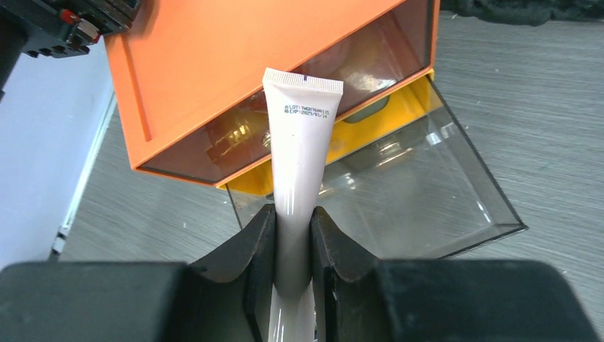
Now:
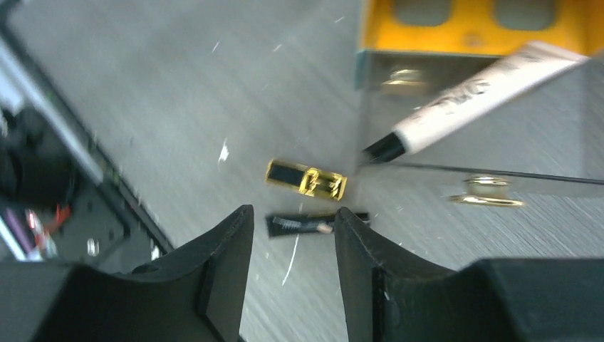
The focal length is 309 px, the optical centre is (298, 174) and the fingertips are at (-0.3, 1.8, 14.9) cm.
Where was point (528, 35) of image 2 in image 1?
[372, 118]
